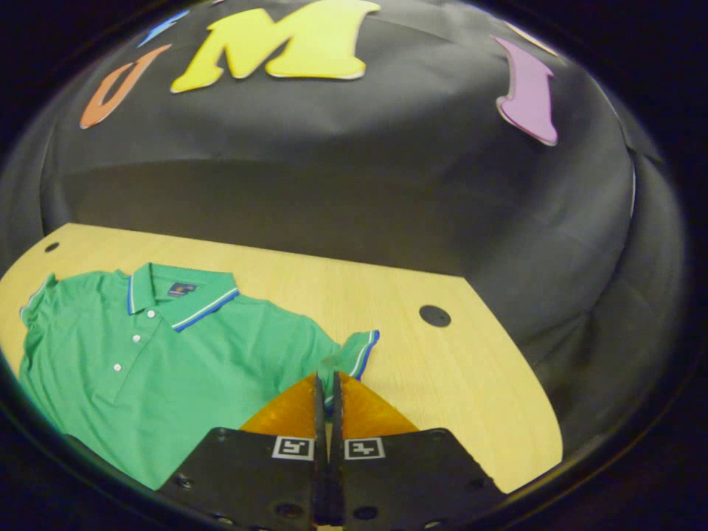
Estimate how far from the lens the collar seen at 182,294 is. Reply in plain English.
I'd say 247 mm.
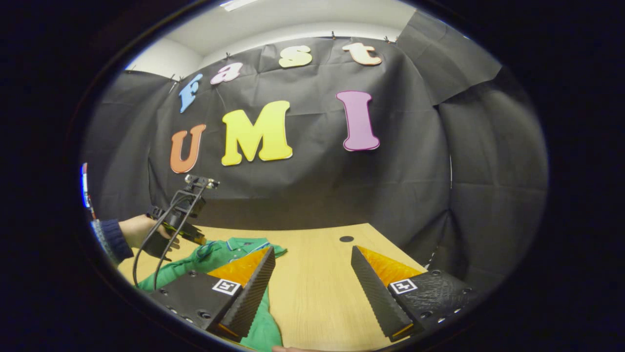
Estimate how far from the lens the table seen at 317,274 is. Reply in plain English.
I'd say 334 mm.
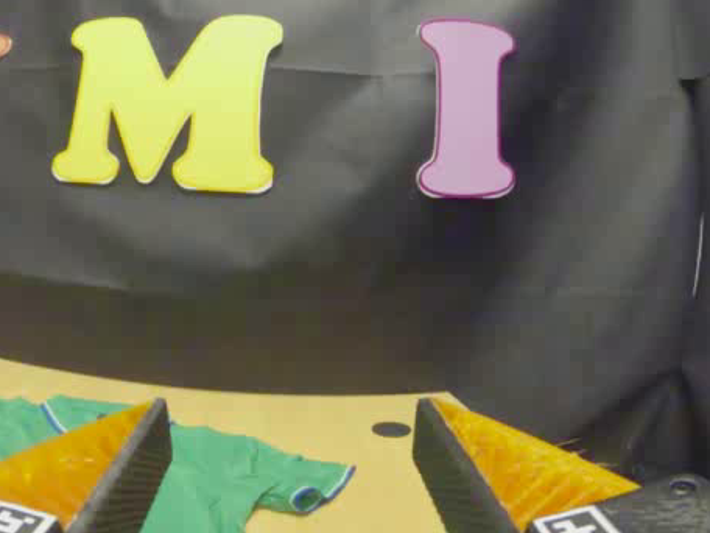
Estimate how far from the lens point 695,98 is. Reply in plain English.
I'd say 656 mm.
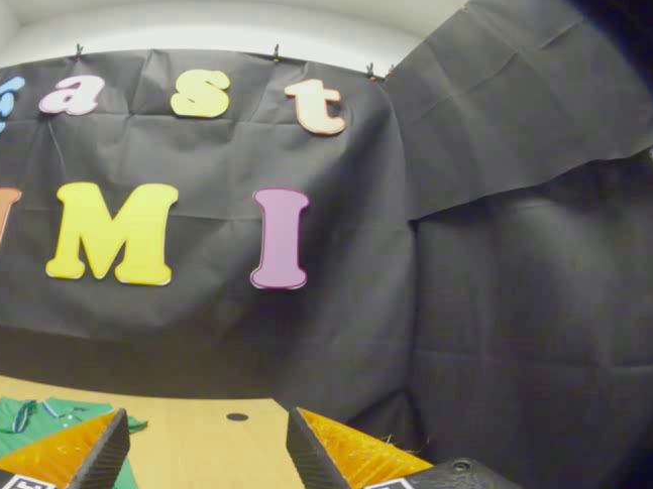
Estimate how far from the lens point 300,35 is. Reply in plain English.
I'd say 1227 mm.
